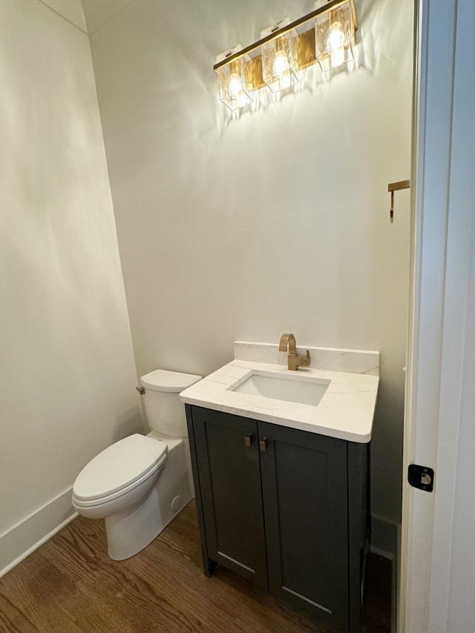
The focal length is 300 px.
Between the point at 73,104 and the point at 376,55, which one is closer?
the point at 376,55

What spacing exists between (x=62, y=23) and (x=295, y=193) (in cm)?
170

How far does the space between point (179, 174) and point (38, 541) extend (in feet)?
7.20

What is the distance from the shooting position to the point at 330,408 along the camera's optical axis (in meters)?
1.05

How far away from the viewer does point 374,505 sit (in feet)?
4.75

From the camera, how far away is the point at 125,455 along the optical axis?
1562mm

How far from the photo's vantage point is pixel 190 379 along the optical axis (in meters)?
1.79

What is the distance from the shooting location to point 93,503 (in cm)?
132

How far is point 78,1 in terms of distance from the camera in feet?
5.65

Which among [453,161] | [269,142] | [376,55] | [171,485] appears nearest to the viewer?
[453,161]

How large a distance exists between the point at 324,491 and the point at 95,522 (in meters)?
1.54

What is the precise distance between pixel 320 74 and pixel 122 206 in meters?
1.35

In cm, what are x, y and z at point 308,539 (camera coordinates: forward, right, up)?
(106, 25, -80)

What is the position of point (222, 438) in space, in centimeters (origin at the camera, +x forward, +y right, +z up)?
(119, -6, -49)

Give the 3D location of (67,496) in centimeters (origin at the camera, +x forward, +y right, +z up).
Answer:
(179, -103, -109)

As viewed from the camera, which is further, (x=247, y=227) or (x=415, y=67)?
(x=247, y=227)

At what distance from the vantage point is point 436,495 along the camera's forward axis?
0.61 m

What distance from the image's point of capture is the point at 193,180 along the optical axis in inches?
63.9

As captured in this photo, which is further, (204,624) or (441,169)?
(204,624)

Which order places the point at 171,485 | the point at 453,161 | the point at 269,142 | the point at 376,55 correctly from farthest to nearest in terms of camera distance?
the point at 171,485, the point at 269,142, the point at 376,55, the point at 453,161

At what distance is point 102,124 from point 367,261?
6.06ft

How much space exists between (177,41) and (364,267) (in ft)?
4.88

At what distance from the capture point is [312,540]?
1.06 meters
